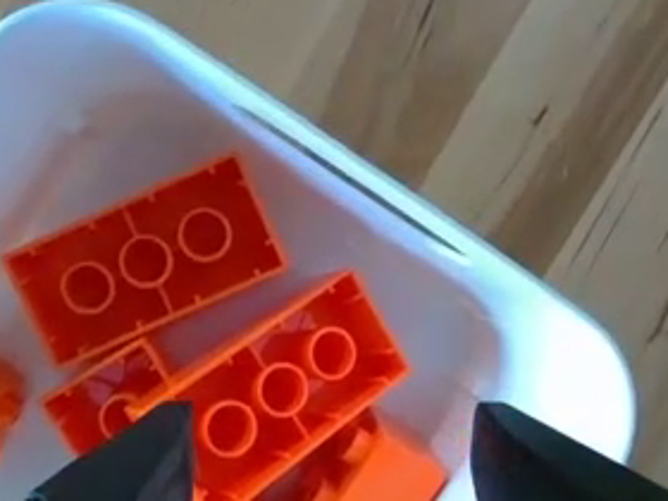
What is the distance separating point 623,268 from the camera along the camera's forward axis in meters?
0.231

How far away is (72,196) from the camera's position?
0.216m

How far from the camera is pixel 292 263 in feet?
0.707

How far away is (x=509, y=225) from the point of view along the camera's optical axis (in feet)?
0.745

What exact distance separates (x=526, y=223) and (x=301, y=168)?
0.222 feet

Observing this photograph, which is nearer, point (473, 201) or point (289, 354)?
point (289, 354)

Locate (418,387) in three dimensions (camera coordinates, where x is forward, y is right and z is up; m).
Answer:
(0.222, 0.024, -0.040)

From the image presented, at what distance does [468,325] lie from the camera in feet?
0.728

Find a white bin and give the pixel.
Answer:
[554, 337]

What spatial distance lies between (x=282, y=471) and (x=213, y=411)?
0.023 metres

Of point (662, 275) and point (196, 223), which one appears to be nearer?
point (196, 223)

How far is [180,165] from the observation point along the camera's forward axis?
0.713ft

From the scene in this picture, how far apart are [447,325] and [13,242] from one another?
126 millimetres

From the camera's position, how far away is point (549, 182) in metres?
0.226

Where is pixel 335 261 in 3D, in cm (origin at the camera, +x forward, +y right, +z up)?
(21.7, 0.0, -0.3)

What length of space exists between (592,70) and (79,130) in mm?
144

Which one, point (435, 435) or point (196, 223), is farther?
point (435, 435)

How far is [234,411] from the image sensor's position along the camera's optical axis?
189 millimetres
